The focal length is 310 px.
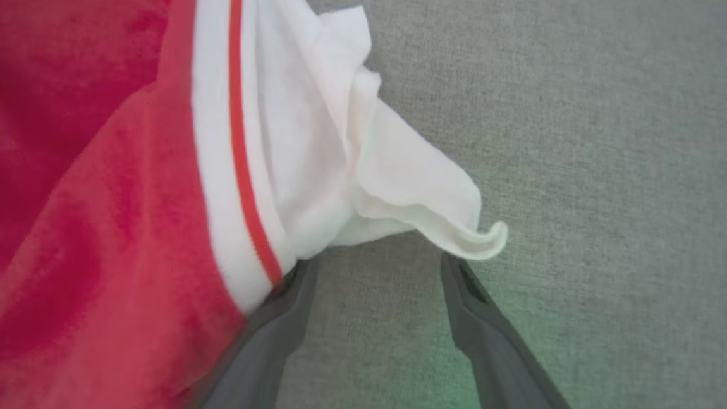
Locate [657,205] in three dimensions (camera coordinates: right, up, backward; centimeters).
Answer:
(11.6, 0.0, -11.8)

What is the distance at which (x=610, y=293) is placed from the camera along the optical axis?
109mm

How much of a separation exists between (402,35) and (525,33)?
0.056 m

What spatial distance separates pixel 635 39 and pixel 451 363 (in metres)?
0.170

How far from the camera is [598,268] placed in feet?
0.362

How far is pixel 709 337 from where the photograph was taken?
106 millimetres

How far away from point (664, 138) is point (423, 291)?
0.123 meters

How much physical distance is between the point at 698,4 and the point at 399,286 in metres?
0.222

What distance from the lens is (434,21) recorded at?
13.9 centimetres

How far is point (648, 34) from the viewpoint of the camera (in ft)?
0.468

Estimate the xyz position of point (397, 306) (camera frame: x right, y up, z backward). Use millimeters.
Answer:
(11, -34, -105)

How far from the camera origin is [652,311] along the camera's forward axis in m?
0.108

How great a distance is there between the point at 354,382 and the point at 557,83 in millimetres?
141

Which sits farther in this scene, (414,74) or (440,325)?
(414,74)

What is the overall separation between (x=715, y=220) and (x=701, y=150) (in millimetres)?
31

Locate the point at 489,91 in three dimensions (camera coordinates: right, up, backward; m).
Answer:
(0.052, 0.046, -0.128)

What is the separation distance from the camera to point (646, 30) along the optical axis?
14.3 centimetres

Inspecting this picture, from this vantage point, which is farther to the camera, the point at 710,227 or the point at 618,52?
the point at 618,52

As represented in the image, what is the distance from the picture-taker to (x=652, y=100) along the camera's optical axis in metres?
0.131

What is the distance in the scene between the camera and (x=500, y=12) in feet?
0.466

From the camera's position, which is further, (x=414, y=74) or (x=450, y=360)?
(x=414, y=74)
